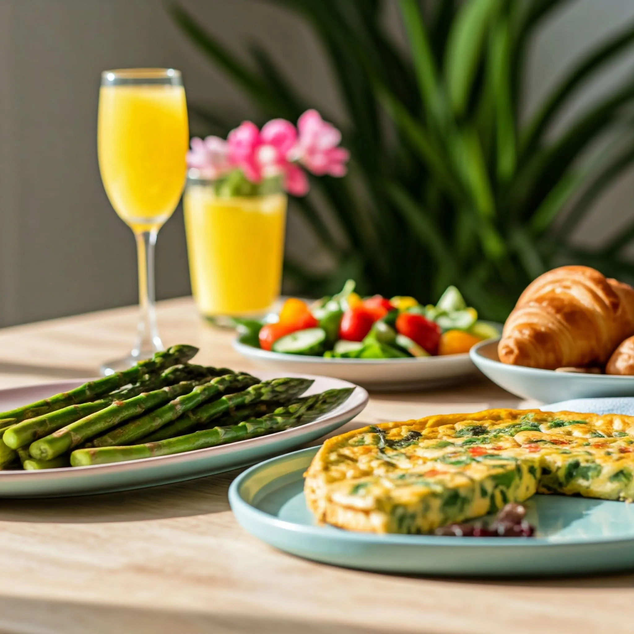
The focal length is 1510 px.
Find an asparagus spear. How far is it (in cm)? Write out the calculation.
Position in the image: (219, 433)
Endpoints: (74, 466), (352, 390)
Size in the image = sqrt((352 - 74)^2 + (466 - 390)^2) = 288 px
Real size: about 16.3 cm
Distance = focal length * real size / size in the image = 1510 * 16.3 / 288 = 85.5 cm
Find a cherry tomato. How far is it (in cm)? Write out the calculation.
Position in the image: (419, 331)
Endpoints: (398, 315), (438, 344)
Size in the image = sqrt((438 - 398)^2 + (344 - 315)^2) = 49 px
Real size: about 3.6 cm
Distance = focal length * real size / size in the image = 1510 * 3.6 / 49 = 110.9 cm
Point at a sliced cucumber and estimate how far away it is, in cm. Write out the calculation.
Position in the image: (302, 342)
Endpoints: (272, 347), (325, 339)
Size in the image = sqrt((325 - 272)^2 + (347 - 339)^2) = 54 px
Real size: about 4.0 cm
Distance = focal length * real size / size in the image = 1510 * 4.0 / 54 = 111.9 cm
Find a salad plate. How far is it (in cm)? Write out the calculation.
Position in the image: (368, 338)
Endpoints: (235, 338), (496, 336)
Size in the image = sqrt((496 - 235)^2 + (338 - 336)^2) = 261 px
Real size: about 19.4 cm
Distance = focal length * real size / size in the image = 1510 * 19.4 / 261 = 112.2 cm
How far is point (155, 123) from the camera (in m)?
1.21
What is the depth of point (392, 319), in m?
1.13
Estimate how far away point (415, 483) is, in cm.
73.8
